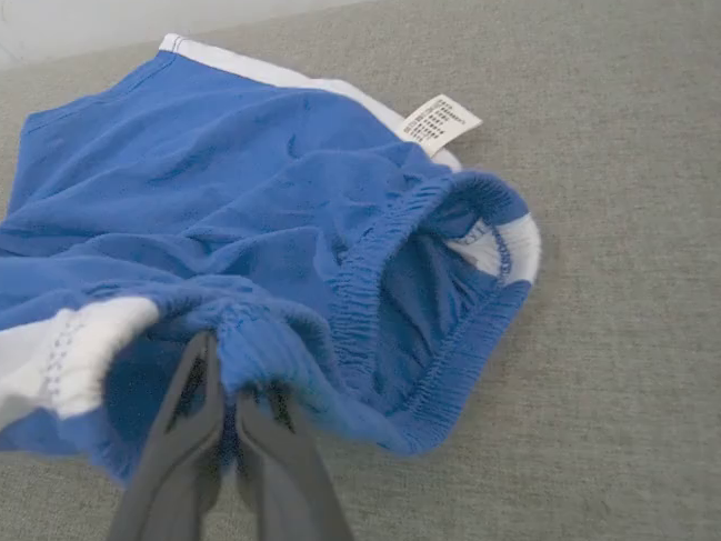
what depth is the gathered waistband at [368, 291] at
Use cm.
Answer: 17.3 centimetres
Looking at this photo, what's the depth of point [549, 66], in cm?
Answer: 28.8 centimetres
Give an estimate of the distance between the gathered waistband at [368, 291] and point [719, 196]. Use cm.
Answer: 13.4 centimetres
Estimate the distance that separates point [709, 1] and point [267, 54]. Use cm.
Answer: 22.7 centimetres
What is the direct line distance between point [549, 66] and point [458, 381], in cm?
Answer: 17.7 centimetres
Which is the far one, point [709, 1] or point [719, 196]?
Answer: Point [709, 1]
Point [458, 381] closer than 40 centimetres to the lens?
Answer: Yes
